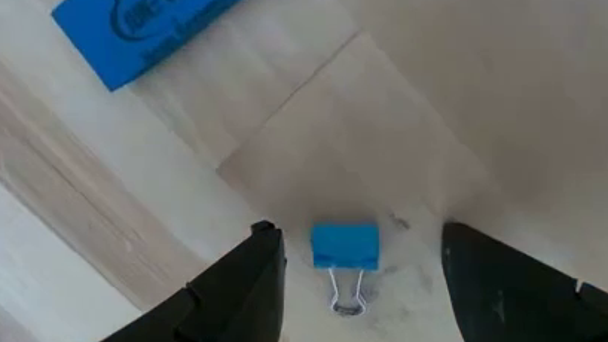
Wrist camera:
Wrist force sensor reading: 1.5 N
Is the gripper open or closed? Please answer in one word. Open
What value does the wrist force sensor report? 1.5 N
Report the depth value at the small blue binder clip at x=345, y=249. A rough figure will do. 0.11 m
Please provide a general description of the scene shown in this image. The image shows a pale, wood-like surface viewed from above, with a blue binder clip lying between two dark gripper fingers. Part of a blue, box-like object with dark markings is visible near the upper left. The surface has visible seams and some grain.
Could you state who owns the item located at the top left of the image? The owner of that item cannot be determined from the photo.
